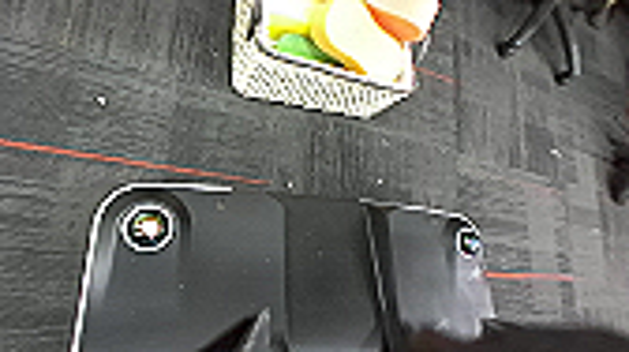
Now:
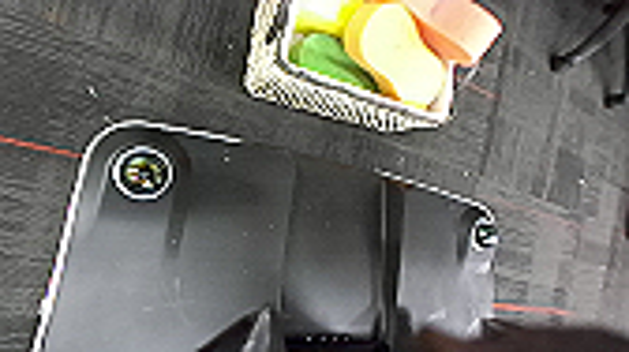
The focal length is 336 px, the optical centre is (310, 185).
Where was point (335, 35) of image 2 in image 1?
[304, 35]
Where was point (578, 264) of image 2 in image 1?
[572, 228]
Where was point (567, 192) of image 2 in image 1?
[544, 162]
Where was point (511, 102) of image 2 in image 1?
[470, 86]
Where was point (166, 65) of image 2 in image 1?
[164, 75]
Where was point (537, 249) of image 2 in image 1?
[529, 217]
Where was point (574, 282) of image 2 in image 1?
[574, 247]
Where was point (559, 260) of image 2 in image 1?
[554, 226]
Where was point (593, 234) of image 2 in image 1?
[578, 199]
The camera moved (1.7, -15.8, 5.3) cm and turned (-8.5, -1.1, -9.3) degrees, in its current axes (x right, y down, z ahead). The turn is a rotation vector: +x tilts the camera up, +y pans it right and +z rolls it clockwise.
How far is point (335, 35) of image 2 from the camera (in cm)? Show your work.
In image 1: (304, 35)
Lens distortion: small
Corrected for the turn = (304, 35) rotated by (8.5, 1.1, 9.3) degrees = (341, -28)
Parallax in y = -28 - 35 = -63 px
Pixels from centre = -28 - 185 = -213 px
Depth = (focal length · move down - pixels from centre · move ahead) / parallax = (336 · (-15.8) - (-213) · 5.3) / (-63) = (-5308.8 - (-1128.9)) / (-63) = -4179.9 / (-63) = 66.3 cm
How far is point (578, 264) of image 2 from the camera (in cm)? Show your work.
In image 1: (572, 228)
Lens distortion: small
Corrected for the turn = (572, 228) rotated by (8.5, 1.1, 9.3) degrees = (571, 221)
Parallax in y = 221 - 264 = -43 px
Pixels from centre = 221 - 185 = 36 px
Depth = (focal length · move down - pixels from centre · move ahead) / parallax = (336 · (-15.8) - 36 · 5.3) / (-43) = (-5308.8 - 190.8) / (-43) = -5499.6 / (-43) = 127.9 cm
